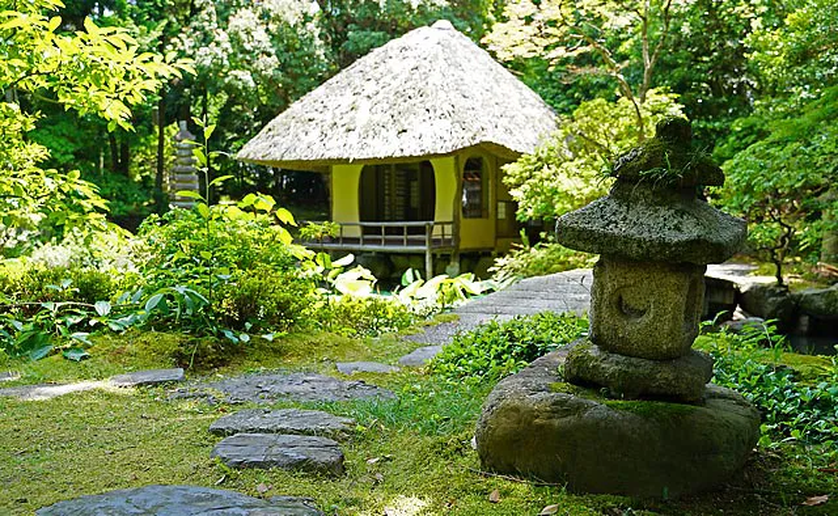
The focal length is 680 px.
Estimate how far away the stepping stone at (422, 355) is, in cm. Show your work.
Edge pixels: (403, 365), (441, 345)
Actual span: about 35.1 cm
Apparent span = sqrt((441 - 403)^2 + (365 - 345)^2) = 43 px
Distance = focal length * actual span / apparent span = 680 * 35.1 / 43 = 555.1 cm
